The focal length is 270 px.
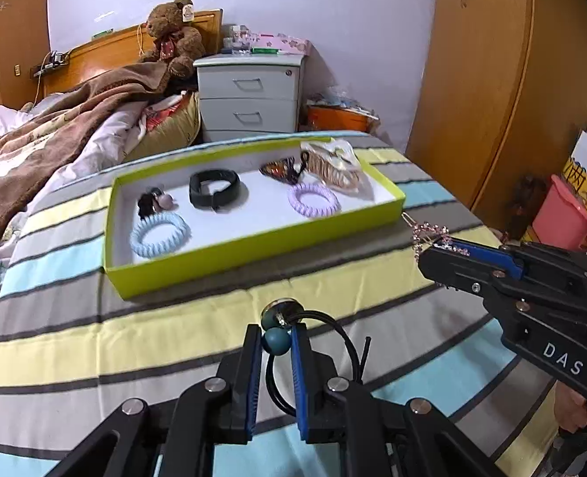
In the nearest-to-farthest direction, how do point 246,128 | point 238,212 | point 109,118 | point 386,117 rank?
point 238,212 < point 109,118 < point 246,128 < point 386,117

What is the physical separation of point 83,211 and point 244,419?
316 mm

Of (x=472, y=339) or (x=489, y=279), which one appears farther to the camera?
(x=472, y=339)

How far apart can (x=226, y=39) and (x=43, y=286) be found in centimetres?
134.4

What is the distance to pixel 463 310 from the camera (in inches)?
7.84

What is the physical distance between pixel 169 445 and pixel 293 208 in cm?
24.1

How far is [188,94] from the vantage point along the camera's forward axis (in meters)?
0.938

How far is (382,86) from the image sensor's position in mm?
1227

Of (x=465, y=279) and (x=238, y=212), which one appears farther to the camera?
(x=238, y=212)

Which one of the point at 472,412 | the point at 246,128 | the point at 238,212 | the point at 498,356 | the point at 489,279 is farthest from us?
the point at 246,128

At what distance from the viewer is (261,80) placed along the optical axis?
2.860 ft

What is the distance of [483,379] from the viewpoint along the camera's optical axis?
0.151 m

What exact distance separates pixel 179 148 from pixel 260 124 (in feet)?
1.066

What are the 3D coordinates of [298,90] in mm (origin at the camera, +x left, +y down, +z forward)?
(-26, -557, 910)

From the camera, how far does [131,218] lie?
0.244 m

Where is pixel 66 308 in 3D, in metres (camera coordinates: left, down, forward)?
(0.188, 0.054, 0.160)

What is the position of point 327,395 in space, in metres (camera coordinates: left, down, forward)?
(-0.011, 0.047, 0.072)

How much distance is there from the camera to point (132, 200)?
0.265 meters

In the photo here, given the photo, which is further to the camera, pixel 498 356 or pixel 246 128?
pixel 246 128

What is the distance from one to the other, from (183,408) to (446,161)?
1119 millimetres

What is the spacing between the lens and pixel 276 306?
0.119 m

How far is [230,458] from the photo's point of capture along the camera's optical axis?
0.110 metres

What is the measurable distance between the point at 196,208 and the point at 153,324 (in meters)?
0.131
